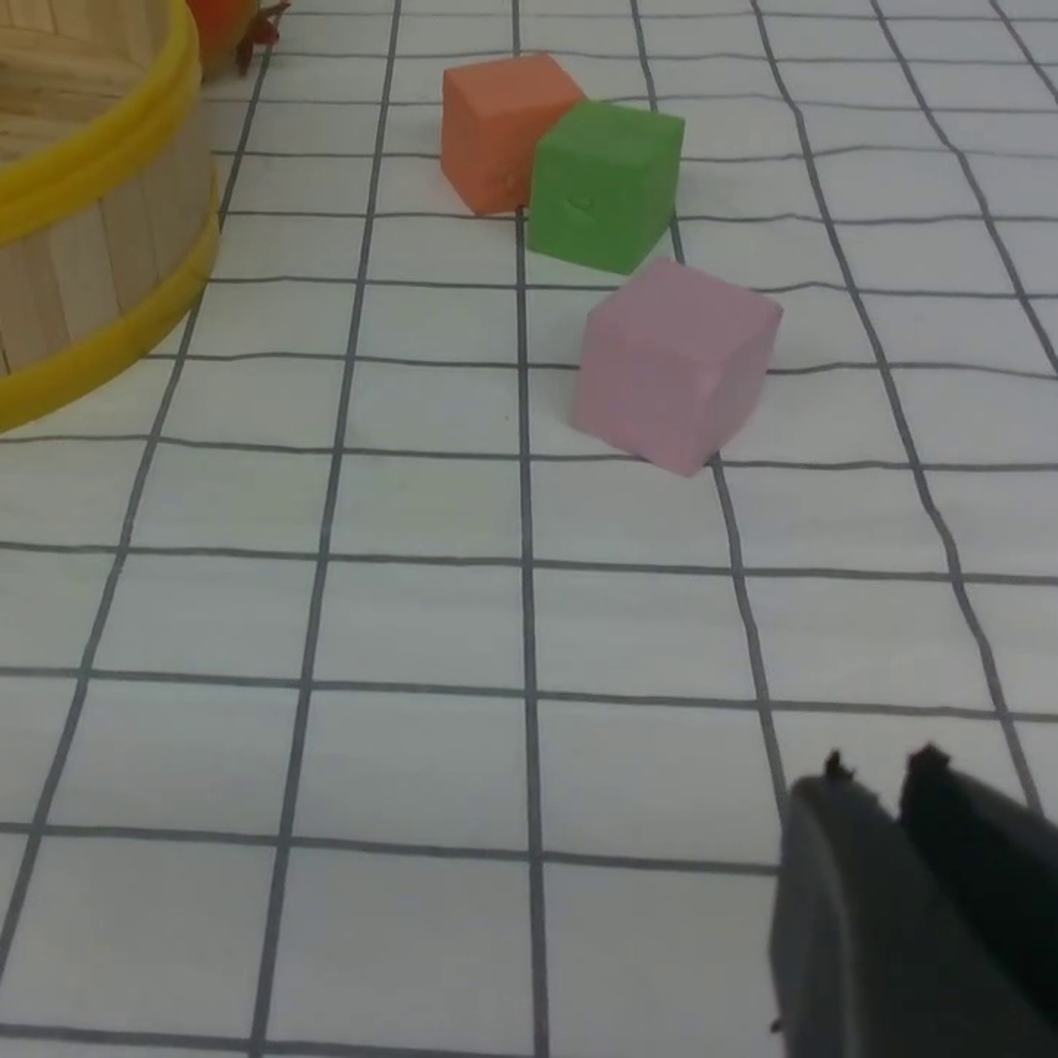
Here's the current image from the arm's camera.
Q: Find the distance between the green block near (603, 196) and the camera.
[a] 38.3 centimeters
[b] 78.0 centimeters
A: a
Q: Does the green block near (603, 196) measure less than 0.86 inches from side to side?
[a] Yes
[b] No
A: b
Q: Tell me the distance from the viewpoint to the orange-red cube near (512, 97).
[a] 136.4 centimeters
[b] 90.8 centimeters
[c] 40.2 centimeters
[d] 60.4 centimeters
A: c
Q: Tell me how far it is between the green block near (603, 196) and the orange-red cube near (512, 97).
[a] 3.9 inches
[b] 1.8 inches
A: b
